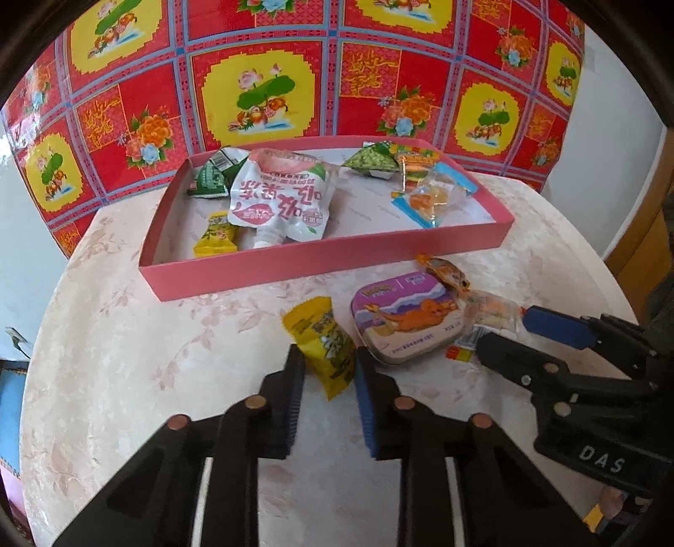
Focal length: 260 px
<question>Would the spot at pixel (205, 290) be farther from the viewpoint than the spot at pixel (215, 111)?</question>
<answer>no</answer>
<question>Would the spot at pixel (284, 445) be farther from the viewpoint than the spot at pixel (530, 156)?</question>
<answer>no</answer>
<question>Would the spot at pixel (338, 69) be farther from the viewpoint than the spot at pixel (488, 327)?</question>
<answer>yes</answer>
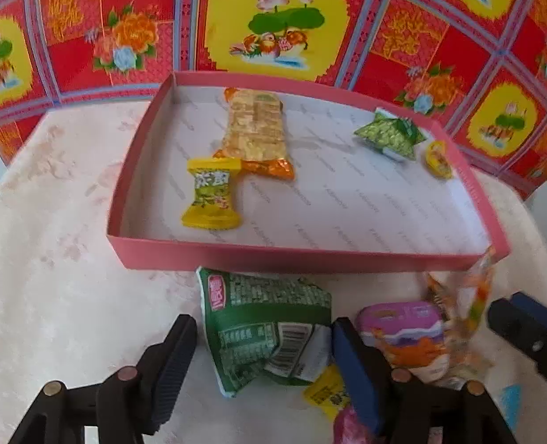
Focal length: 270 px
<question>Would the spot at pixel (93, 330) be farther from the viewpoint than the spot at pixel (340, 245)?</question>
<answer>no</answer>
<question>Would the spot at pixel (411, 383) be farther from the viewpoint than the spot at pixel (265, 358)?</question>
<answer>no</answer>
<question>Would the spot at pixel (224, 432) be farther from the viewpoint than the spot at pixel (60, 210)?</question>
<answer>no</answer>
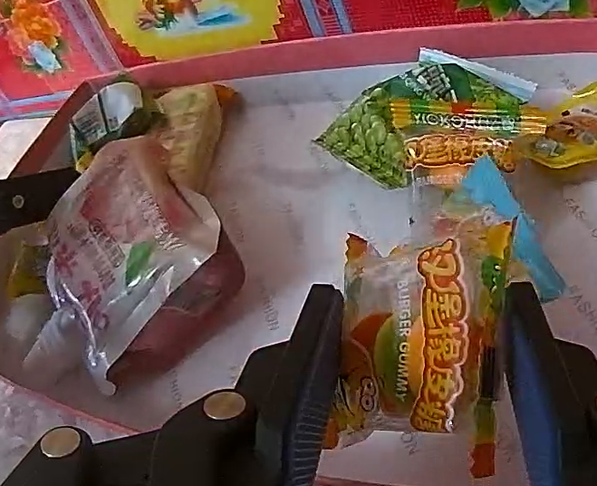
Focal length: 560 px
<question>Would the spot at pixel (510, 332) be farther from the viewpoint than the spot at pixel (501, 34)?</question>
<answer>no</answer>
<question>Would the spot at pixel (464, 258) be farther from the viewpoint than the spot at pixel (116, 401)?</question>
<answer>no</answer>
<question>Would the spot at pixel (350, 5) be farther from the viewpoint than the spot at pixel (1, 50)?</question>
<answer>no</answer>
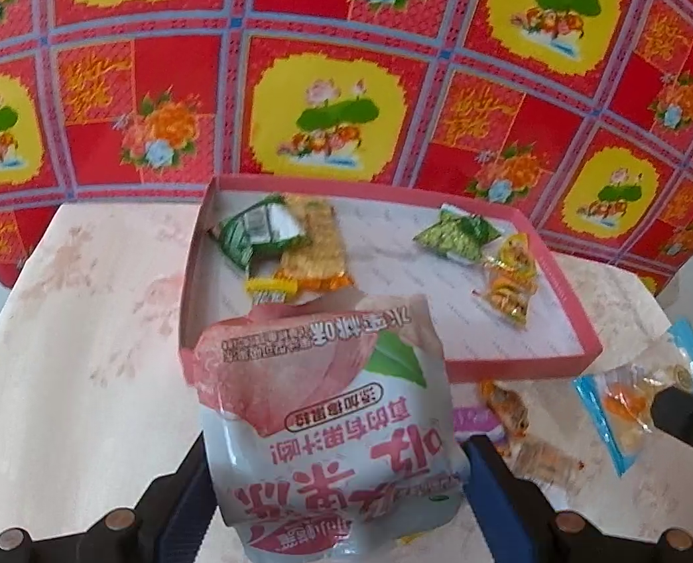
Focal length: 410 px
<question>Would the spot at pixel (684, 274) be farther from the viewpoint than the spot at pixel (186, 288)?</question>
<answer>yes</answer>
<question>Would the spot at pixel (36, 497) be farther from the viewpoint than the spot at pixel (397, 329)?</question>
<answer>yes</answer>
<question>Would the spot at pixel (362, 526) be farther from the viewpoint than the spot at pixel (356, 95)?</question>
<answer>no</answer>
